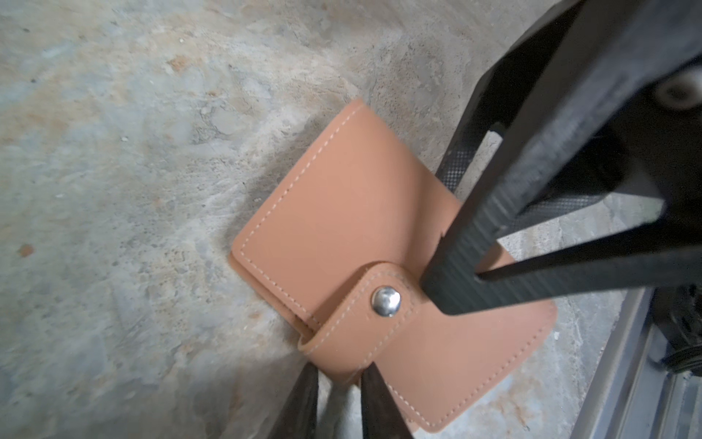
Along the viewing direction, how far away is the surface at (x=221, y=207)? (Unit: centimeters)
9.9 centimeters.
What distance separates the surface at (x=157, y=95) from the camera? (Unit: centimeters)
10.3 centimeters.
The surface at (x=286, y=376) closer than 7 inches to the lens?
Yes.
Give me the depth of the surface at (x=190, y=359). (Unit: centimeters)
8.4 centimeters.
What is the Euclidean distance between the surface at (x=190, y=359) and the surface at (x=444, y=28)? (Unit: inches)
9.4 inches.
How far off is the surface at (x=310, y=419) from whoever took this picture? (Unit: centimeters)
7.4 centimeters.
